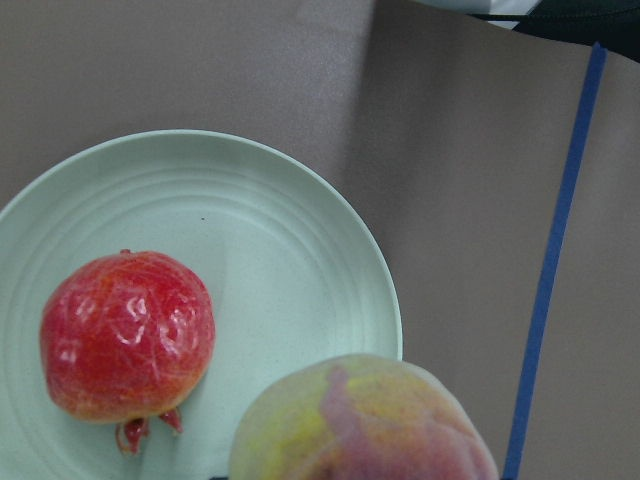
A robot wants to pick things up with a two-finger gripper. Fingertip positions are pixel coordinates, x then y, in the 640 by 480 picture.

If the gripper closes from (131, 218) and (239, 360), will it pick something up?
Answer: No

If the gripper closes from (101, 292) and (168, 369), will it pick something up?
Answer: No

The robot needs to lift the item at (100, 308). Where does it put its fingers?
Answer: [[61, 270], [191, 402]]

